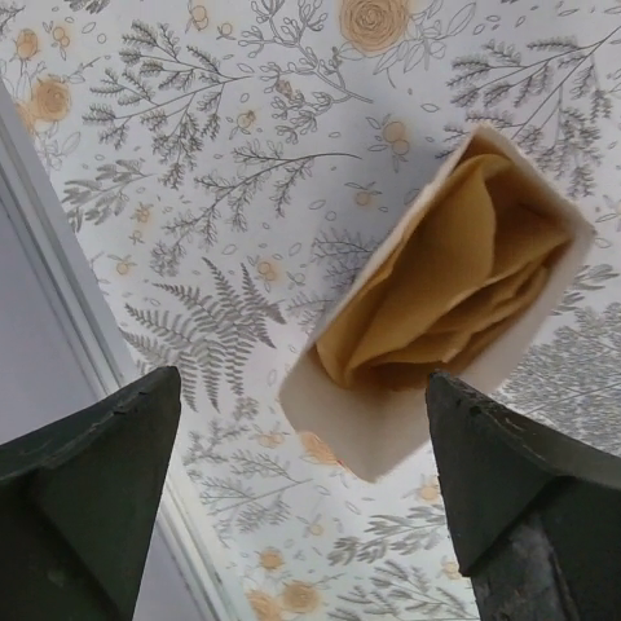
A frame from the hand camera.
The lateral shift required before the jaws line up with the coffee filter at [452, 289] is 61 mm right.
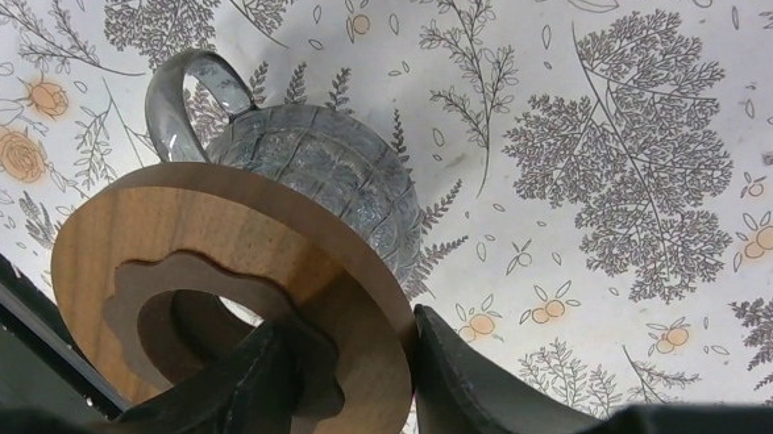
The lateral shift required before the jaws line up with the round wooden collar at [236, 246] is 24 mm left.
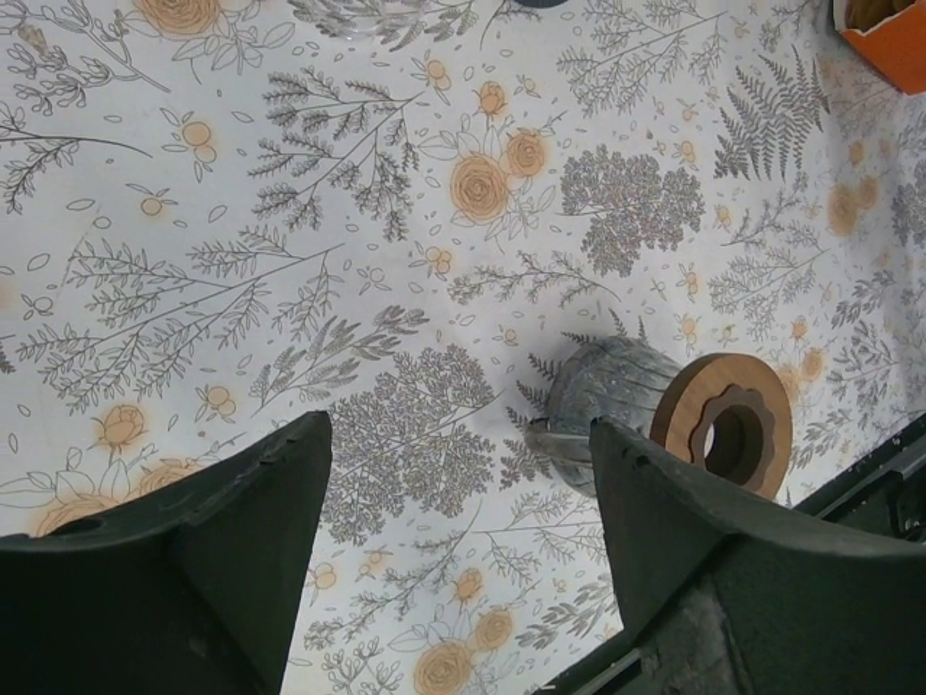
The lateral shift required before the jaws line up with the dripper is 97 mm right.
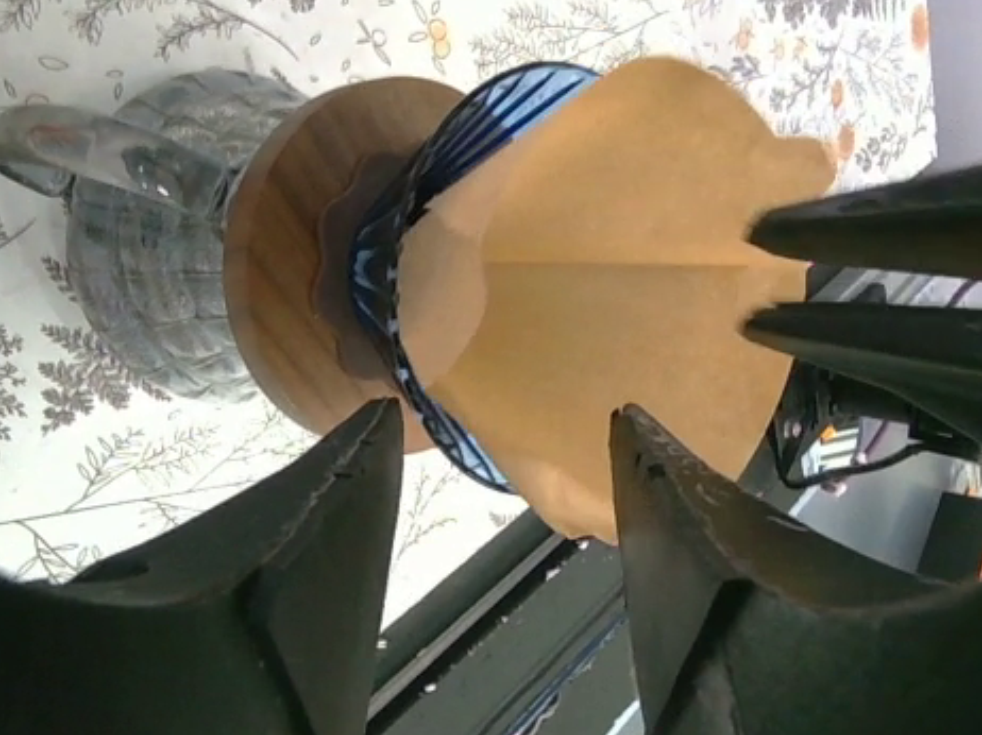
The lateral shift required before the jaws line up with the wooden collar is 50 mm left.
